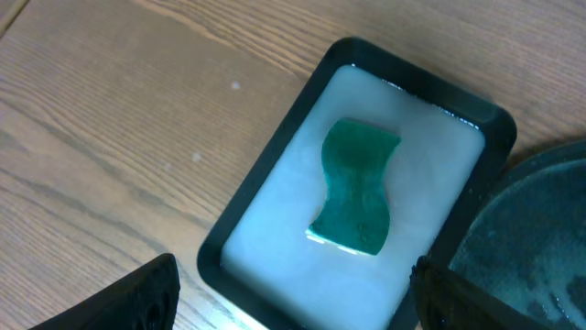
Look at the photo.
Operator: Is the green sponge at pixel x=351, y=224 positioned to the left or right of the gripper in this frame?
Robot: right
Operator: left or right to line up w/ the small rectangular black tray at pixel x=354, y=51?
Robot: right
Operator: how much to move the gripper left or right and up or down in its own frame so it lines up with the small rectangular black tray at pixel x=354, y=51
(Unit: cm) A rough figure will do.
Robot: right 6 centimetres, up 4 centimetres
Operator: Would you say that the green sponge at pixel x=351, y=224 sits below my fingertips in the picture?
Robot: no
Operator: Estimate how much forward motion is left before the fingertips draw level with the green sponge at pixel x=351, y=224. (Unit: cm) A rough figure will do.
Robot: 14 centimetres
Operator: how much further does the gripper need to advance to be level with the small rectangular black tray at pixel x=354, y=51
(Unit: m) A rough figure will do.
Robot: 0.25 metres
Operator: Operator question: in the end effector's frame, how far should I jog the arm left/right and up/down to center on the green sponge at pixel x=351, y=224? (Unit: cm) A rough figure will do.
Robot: right 5 centimetres, down 9 centimetres
